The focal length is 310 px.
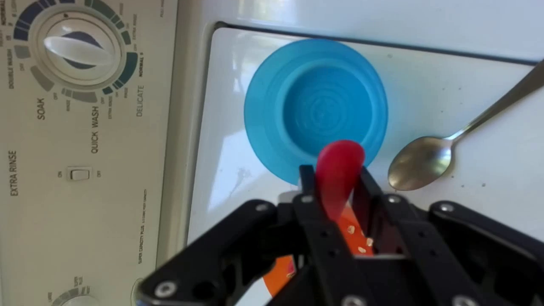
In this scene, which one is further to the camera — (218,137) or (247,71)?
(218,137)

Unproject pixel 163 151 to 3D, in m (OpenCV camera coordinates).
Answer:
(-0.127, -0.003, 0.357)

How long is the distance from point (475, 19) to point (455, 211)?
180 mm

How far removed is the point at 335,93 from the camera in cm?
27.6

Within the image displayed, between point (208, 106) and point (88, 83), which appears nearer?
point (88, 83)

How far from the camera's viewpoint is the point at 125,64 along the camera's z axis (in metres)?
0.302

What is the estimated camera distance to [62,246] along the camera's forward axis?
12.75 inches

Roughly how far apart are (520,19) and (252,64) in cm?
21.7

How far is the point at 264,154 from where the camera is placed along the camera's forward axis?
0.904 ft

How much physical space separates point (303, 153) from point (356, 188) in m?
0.136

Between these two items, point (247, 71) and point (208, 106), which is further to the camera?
point (208, 106)

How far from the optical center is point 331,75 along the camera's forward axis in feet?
0.895

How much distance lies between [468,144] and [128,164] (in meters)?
0.320

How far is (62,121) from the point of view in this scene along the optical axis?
0.290 meters

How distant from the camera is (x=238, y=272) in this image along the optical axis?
0.103 m

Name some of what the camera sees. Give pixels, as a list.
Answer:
- orange bowl (346, 230)

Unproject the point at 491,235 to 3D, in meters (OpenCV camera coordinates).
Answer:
(0.072, 0.027, 0.104)

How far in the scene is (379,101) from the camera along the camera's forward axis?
257 mm
